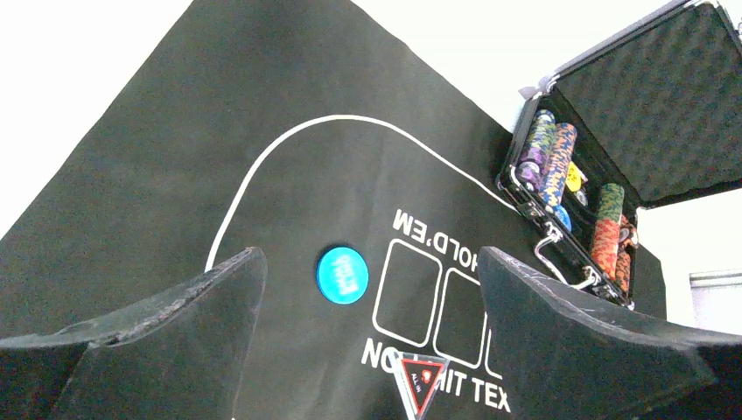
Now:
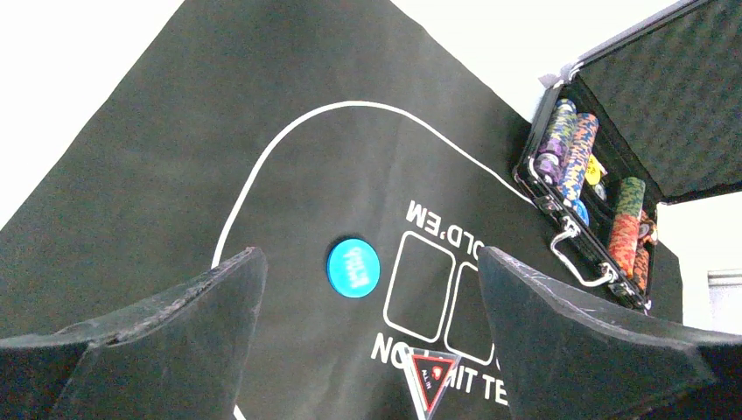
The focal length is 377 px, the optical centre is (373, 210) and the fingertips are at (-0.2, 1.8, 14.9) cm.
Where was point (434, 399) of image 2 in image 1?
[424, 402]
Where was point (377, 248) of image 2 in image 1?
[365, 256]
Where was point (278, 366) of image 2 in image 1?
[271, 372]
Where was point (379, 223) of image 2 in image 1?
[366, 231]
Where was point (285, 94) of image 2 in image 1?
[274, 108]
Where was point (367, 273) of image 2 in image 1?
[356, 280]
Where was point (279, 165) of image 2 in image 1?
[269, 177]
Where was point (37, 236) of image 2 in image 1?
[35, 245]
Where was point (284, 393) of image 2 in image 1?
[277, 399]
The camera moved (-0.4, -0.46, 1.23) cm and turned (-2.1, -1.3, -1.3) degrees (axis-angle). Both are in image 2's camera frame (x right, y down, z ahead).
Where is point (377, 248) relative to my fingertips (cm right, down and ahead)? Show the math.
In image 1: (365, 256)
Lens distortion: small
Corrected for the turn = (365, 256) rotated by (2.1, 1.3, 1.3) degrees = (373, 242)
Shift in y = 242 - 248 = -6 px, too small to triangulate
Depth by eye ≈ 34.8 cm
Right of the camera = (x - centre x) · depth / focal length = (377 - 373) · 34.8 / 377 = 0.4 cm
Down from the camera = (y - centre y) · depth / focal length = (248 - 210) · 34.8 / 377 = 3.5 cm
From the fingertips = (right, down, depth) - fingertips = (0.4, 3.5, 34.8) - (-0.2, 1.8, 14.9) = (0.6, 1.7, 19.9) cm
Between the fingers? no
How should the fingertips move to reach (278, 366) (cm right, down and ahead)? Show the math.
In image 1: (271, 372)
Lens distortion: small
Corrected for the turn = (271, 372) rotated by (2.1, 1.3, 1.3) degrees = (278, 353)
Shift in y = 353 - 366 = -13 px
Pixels from centre = 353 - 210 = 143 px
Depth = (focal length · move down - pixels from centre · move ahead) / shift = (377 · (-0.46) - 143 · 1.23) / (-13) = (-173.42 - 175.89) / (-13) = -349.31 / (-13) = 26.9 cm
Right of the camera = (x - centre x) · depth / focal length = (278 - 373) · 26.9 / 377 = -6.8 cm
Down from the camera = (y - centre y) · depth / focal length = (366 - 210) · 26.9 / 377 = 11.1 cm
From the fingertips = (right, down, depth) - fingertips = (-6.8, 11.1, 26.9) - (-0.2, 1.8, 14.9) = (-6.6, 9.3, 12.0) cm
Between the fingers? no
